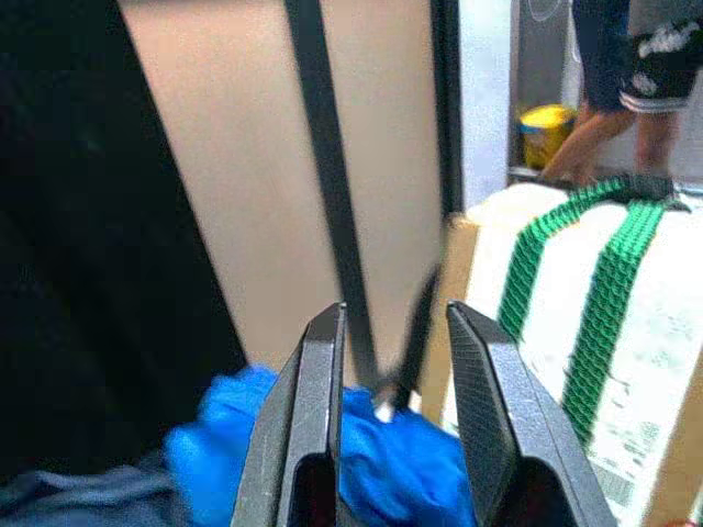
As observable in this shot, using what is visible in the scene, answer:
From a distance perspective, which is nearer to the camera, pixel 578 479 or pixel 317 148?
pixel 578 479

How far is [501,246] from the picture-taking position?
0.713ft

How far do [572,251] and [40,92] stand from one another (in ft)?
1.160

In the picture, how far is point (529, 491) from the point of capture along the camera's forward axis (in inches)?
2.70

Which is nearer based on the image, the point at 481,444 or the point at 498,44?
the point at 481,444

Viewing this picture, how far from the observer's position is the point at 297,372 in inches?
3.17

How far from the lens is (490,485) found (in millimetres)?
74

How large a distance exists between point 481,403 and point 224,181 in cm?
68.0

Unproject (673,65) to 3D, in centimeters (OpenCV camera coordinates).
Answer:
(71.7, -42.9, 97.9)

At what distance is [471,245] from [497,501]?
0.553ft

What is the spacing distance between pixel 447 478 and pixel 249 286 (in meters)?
0.626

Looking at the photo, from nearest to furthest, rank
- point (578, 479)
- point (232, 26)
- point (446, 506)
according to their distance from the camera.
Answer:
point (578, 479), point (446, 506), point (232, 26)

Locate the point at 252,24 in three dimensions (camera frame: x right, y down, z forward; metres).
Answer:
(-0.149, -0.355, 0.670)

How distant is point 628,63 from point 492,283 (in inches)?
44.02

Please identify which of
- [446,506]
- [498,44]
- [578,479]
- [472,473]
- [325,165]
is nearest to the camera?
[578,479]

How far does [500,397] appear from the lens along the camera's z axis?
0.248 feet

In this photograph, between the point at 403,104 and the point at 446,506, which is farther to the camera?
the point at 403,104

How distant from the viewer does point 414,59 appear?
35.03 inches

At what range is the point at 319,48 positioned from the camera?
0.751 meters

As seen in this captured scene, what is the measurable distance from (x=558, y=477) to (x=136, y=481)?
0.673ft

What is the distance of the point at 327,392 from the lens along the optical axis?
7.6cm

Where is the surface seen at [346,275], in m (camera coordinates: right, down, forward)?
(-0.008, 0.033, 0.901)

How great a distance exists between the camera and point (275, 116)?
0.733 m
